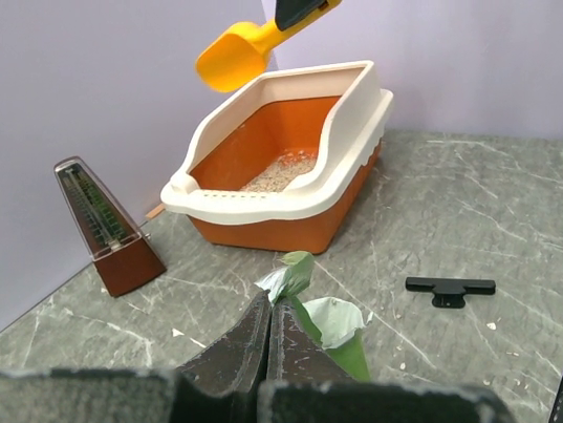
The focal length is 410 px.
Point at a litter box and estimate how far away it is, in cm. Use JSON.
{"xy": [316, 118], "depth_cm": 80.9}
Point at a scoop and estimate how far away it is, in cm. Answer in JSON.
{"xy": [236, 58], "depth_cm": 45.9}
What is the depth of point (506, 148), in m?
0.69
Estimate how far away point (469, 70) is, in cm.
73.3
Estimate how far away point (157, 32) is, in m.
0.75
